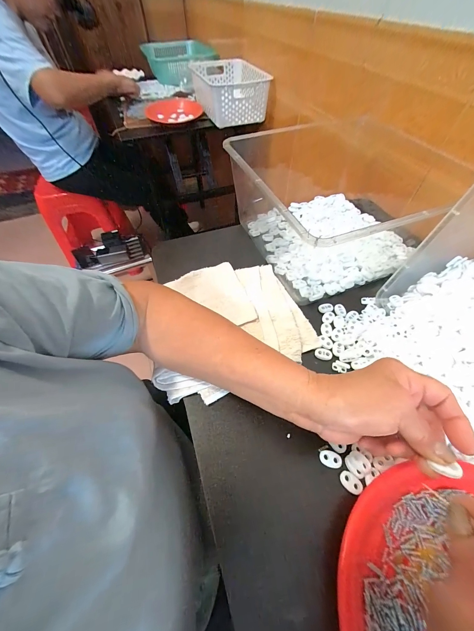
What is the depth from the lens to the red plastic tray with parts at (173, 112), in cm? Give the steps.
Edge pixels: (146, 117), (201, 106)
Physical span across the line of sight ≈ 20.0 cm
Span in the image = √((201 - 146)² + (117 - 106)²) = 56 px
Focal length ≈ 250 px
Distance from the camera = focal length · physical span / span in the image = 250 · 20.0 / 56 = 89.3 cm
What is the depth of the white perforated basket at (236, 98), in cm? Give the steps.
Edge pixels: (192, 80), (272, 80)
Physical span across the line of sight ≈ 28.6 cm
Span in the image = 272 - 192 = 80 px
Distance from the camera = focal length · physical span / span in the image = 250 · 28.6 / 80 = 89.4 cm
